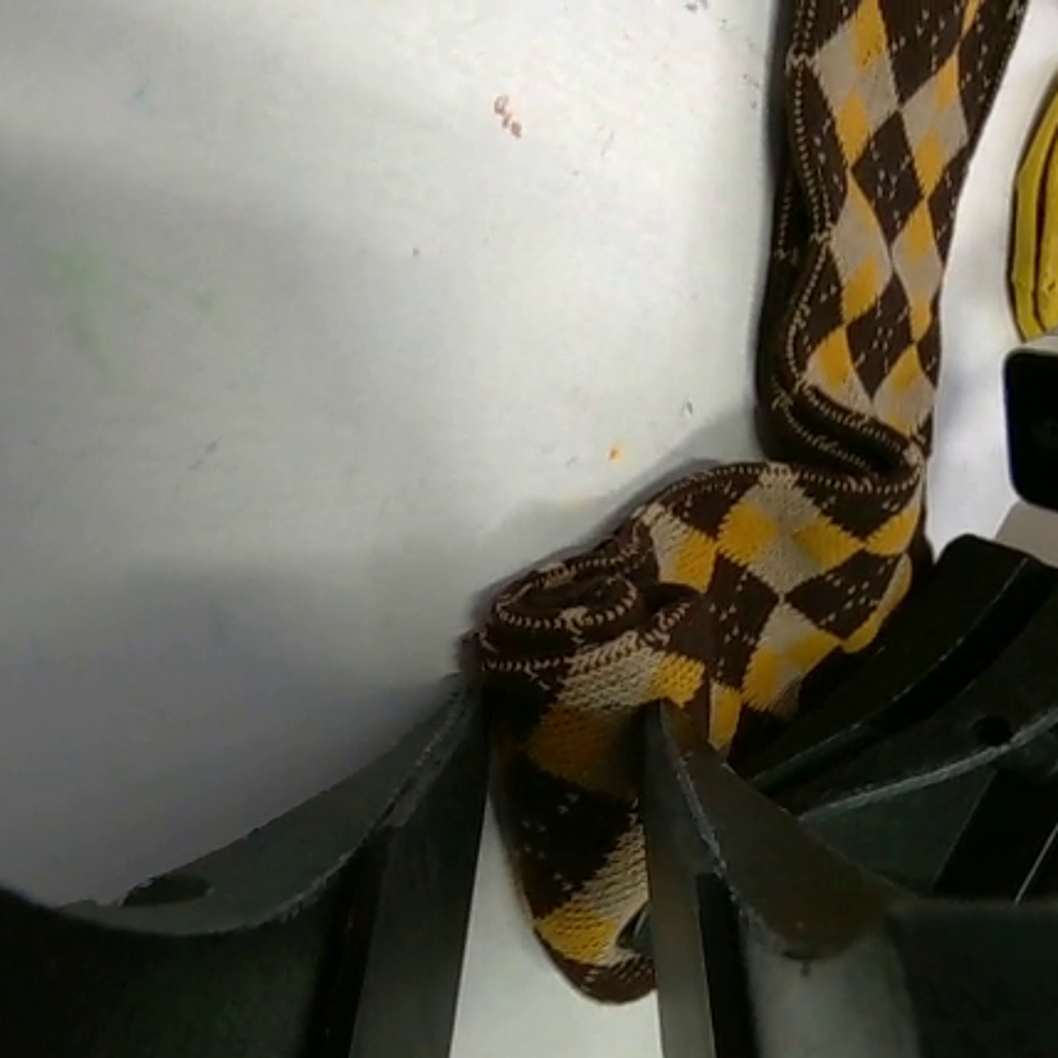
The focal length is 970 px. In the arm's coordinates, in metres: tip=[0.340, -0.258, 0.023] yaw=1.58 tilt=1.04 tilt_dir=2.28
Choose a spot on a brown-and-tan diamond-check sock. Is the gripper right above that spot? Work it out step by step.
Brown-and-tan diamond-check sock: at (685, 587)
Where the gripper would land: (558, 714)
Offset right in the picture ≈ 0.028 m
Offset up in the picture ≈ 0.015 m
Picture right, in the arm's axes = (cos(yaw), sin(yaw)) = (cos(1.58), sin(1.58)) = (-0.009, 1.000)
Picture up, in the arm's axes = (-sin(yaw), cos(yaw)) = (-1.000, -0.009)
Move = offset right × picture right + offset up × picture up = 0.028 × (-0.009, 1.000) + 0.015 × (-1.000, -0.009) = (-0.015, 0.028) m
New position = tip + move = (0.340, -0.258) + (-0.015, 0.028) = (0.325, -0.230) m
Length of the move = √((-0.015)² + 0.028²) = 0.032 m
Lined up (within 0.02 m)? 0.032 ≥ 0.02, so no
